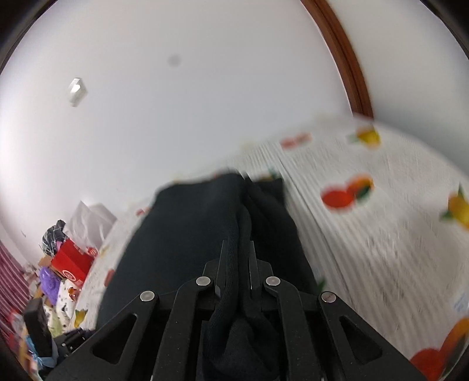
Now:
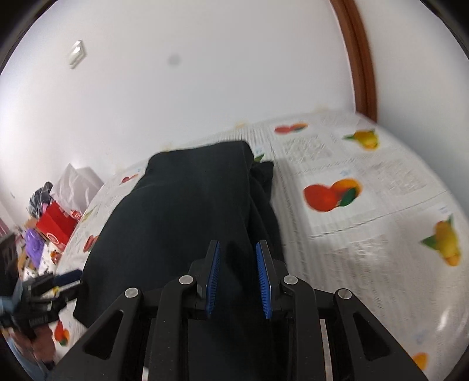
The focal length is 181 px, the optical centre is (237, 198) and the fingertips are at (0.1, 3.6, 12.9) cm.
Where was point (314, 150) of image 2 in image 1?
[322, 156]
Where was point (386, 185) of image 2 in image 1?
[395, 174]
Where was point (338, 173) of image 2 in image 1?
[349, 173]
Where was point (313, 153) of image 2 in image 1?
[321, 159]
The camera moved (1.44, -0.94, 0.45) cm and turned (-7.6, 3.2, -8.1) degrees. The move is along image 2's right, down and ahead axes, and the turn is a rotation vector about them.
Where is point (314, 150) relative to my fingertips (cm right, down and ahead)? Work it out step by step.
In image 1: (322, 156)
Lens distortion: too large to triangulate
Estimated depth ≈ 29.7 cm
Right of the camera ≈ 13.9 cm
Down from the camera ≈ -8.8 cm
Offset = (right, down, depth) − fingertips = (13.9, -8.8, 29.7) − (0.1, 3.6, 12.9) = (13.8, -12.4, 16.8) cm
Is that point where the fingertips would close? no
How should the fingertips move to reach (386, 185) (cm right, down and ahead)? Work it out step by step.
In image 1: (395, 174)
Lens distortion: too large to triangulate
Estimated depth ≈ 18.9 cm
Right of the camera ≈ 21.0 cm
Down from the camera ≈ -2.0 cm
Offset = (right, down, depth) − fingertips = (21.0, -2.0, 18.9) − (0.1, 3.6, 12.9) = (20.9, -5.6, 6.0) cm
Is that point where the fingertips would close? no
